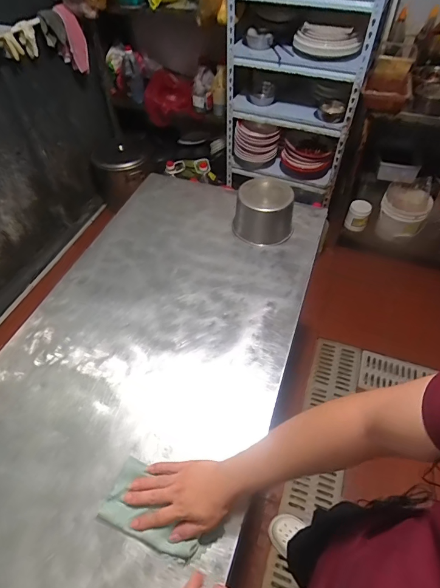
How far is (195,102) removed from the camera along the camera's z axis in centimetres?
201.7

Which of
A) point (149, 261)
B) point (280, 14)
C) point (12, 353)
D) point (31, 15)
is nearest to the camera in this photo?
point (12, 353)

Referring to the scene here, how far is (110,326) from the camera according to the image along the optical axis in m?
0.847

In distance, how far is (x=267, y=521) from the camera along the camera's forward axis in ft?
4.157

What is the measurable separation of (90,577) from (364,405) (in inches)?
18.85

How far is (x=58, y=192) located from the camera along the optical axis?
212.3 cm

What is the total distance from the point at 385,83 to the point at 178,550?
190.4cm

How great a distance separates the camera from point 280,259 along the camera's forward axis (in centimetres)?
96.7

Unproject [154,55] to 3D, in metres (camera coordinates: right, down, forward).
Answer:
(-0.384, -1.404, 2.086)

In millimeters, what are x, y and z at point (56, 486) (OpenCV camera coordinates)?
(-276, 326, 600)

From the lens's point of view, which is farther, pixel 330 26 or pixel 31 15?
pixel 31 15

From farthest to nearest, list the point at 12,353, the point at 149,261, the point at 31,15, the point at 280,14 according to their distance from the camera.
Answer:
the point at 31,15 → the point at 280,14 → the point at 149,261 → the point at 12,353

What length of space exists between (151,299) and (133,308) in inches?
2.20

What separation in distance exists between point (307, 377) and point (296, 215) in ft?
2.960

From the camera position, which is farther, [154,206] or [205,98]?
[205,98]

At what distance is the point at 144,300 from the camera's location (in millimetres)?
884

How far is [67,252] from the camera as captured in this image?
7.578 ft

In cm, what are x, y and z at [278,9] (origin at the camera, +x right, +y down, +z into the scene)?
(22.9, -110.7, 138.1)

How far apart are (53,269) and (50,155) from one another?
2.282 ft

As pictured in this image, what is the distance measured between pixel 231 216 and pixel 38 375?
2.193 ft

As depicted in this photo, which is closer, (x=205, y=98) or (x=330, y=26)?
(x=330, y=26)

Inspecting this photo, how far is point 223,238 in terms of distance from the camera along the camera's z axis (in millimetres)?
1022

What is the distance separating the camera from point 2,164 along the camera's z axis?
1740mm
